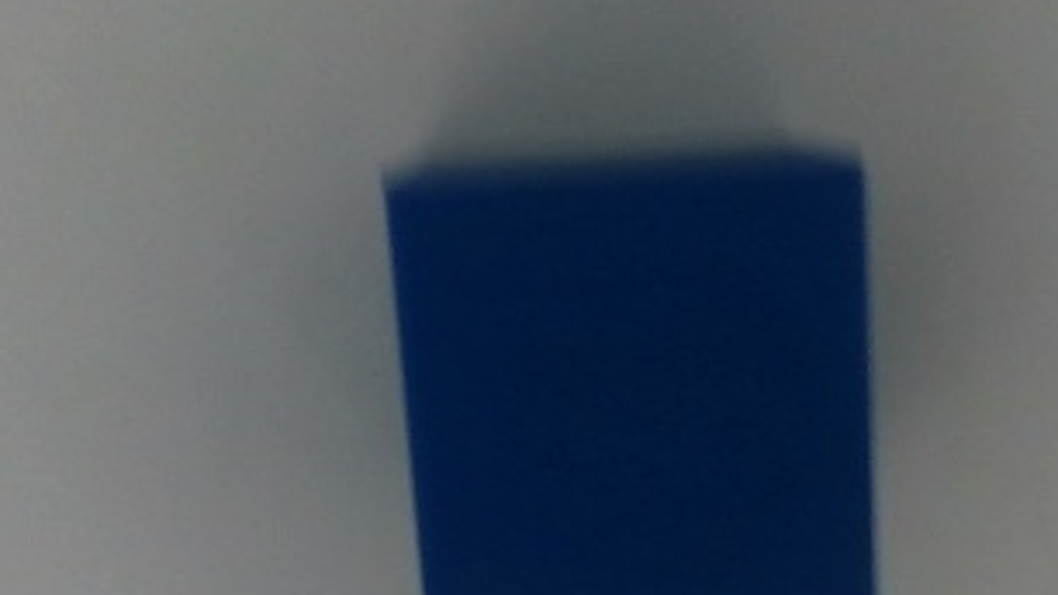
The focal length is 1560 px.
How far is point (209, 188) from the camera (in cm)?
21.3
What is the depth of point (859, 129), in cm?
21.5
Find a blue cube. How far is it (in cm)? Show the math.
Location: (627, 292)
Opposite edges: (409, 407), (864, 374)
Apparent size = sqrt((864 - 409)**2 + (407 - 374)**2) = 456 px
Real size ~ 5.0 cm
Distance = focal length * real size / apparent size = 1560 * 5.0 / 456 = 17.1 cm
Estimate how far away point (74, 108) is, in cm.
21.0
